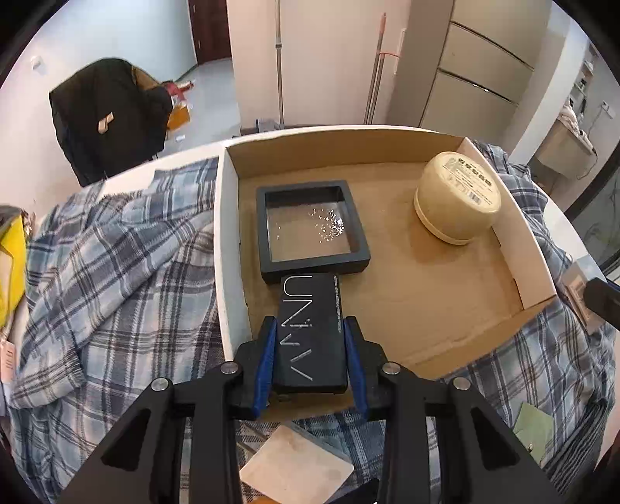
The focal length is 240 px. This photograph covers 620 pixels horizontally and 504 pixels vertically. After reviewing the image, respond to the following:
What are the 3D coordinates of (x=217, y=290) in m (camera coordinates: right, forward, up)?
(-0.046, 0.111, -0.014)

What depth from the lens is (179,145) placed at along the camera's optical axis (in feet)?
4.657

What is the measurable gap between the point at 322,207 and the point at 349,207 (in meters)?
0.025

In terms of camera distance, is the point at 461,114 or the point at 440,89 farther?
the point at 461,114

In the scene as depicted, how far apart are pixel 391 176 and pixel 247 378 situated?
7.94 inches

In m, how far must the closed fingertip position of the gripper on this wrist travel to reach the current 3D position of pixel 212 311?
0.065

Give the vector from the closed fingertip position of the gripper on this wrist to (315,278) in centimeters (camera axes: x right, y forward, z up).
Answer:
(0.3, 0.2, 2.6)

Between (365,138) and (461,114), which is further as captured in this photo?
(461,114)

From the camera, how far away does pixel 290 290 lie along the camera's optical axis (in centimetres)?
12.8

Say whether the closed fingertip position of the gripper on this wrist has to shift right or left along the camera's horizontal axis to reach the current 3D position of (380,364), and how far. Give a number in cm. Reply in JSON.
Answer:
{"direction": "right", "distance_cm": 2.7}

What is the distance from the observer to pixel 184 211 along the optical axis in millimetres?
183

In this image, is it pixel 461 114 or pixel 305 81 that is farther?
pixel 305 81

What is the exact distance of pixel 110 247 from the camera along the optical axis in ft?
0.510

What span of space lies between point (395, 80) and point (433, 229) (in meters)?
1.440

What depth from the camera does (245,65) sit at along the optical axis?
95.9 cm

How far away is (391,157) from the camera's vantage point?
206 mm

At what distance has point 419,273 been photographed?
165 mm

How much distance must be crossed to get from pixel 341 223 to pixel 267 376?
4.90 inches

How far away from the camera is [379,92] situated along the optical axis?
1.154 meters

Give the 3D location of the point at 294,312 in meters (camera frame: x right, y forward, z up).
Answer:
(-0.008, 0.118, -0.026)

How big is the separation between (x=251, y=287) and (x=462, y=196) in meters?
0.160

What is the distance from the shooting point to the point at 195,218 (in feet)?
0.588

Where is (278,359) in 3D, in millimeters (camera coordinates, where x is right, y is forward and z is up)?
(-14, 103, -45)

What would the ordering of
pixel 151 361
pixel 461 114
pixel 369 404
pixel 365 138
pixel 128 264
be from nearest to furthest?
1. pixel 369 404
2. pixel 151 361
3. pixel 128 264
4. pixel 365 138
5. pixel 461 114

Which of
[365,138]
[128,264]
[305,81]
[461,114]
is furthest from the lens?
[305,81]

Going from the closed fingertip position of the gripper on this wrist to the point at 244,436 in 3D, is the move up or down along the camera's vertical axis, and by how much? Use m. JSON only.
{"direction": "down", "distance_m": 0.071}

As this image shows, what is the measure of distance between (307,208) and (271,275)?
0.213 ft
